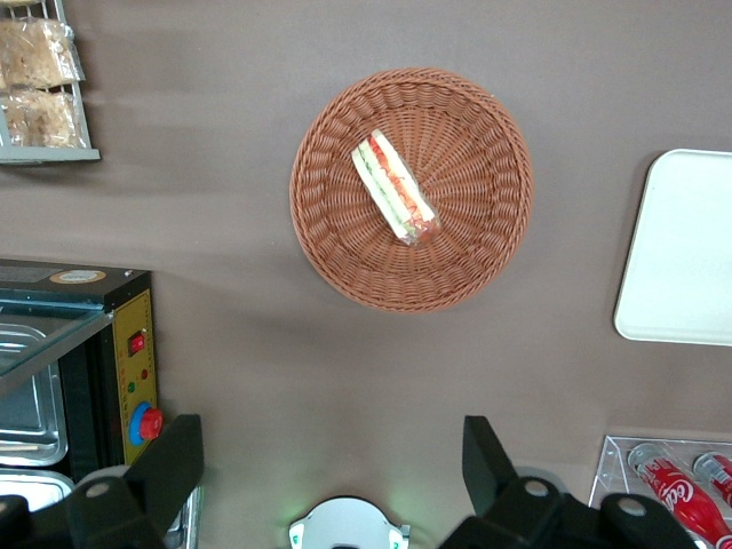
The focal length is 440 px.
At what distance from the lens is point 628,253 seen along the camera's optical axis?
0.609 m

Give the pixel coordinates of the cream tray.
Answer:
(686, 247)

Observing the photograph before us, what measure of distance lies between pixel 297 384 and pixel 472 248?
1.064ft

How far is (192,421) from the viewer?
0.467 feet

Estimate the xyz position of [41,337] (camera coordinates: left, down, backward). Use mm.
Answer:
(327, 57, -440)

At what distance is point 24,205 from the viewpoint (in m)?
0.595

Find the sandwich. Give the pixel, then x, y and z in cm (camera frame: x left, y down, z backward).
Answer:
(395, 187), at (-2.8, -10.3, -48.7)

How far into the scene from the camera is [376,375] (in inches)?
26.03

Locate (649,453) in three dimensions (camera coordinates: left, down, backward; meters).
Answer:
(-0.428, 0.265, -0.674)

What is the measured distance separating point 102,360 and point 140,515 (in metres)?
0.493

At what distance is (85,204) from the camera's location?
1.951 feet

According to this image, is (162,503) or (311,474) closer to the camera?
(162,503)

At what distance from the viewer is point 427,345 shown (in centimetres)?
64.8

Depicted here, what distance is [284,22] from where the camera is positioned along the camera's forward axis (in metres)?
0.535

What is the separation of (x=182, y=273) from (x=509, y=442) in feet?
1.813

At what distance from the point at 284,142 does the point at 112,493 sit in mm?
525

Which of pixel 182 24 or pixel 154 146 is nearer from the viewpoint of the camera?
pixel 182 24

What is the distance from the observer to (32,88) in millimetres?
519

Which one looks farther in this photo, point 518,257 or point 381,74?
point 518,257

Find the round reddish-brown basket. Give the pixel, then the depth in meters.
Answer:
[479,228], 0.584 meters
